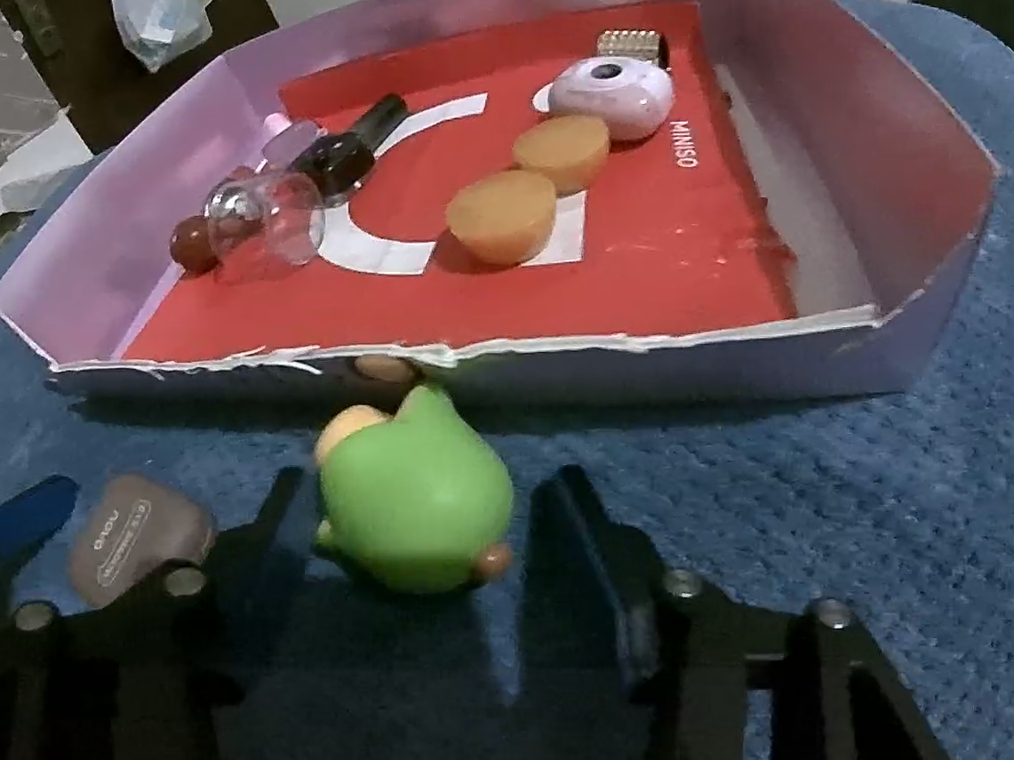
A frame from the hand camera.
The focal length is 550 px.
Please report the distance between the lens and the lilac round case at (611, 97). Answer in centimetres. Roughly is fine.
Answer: I'd estimate 19 cm.
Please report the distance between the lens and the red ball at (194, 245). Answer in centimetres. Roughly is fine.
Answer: I'd estimate 24 cm.
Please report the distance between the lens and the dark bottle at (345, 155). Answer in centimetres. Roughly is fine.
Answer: I'd estimate 24 cm.
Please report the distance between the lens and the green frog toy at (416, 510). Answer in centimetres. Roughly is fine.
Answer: I'd estimate 10 cm.
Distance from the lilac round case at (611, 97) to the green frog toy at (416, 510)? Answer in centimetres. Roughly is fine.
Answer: Roughly 17 cm in a straight line.
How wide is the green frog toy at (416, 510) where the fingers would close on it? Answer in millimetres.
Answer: 41 mm or so.
